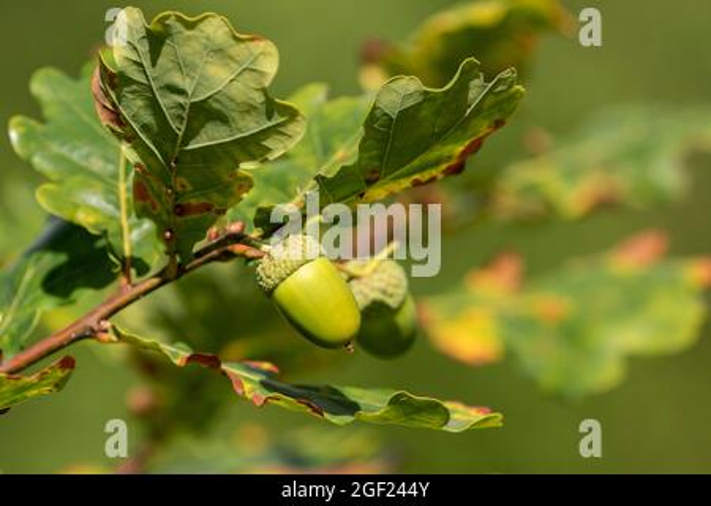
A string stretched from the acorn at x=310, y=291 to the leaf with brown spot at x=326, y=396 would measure 3 cm.
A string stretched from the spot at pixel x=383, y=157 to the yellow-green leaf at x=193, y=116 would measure 4 cm.
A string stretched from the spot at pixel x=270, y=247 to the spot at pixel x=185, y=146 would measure 3 cm.
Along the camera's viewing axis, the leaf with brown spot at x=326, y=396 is 39 cm out.
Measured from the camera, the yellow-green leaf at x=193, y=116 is 36 cm away.
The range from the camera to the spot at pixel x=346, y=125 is 42 cm.
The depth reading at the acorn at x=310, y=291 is 37 cm.
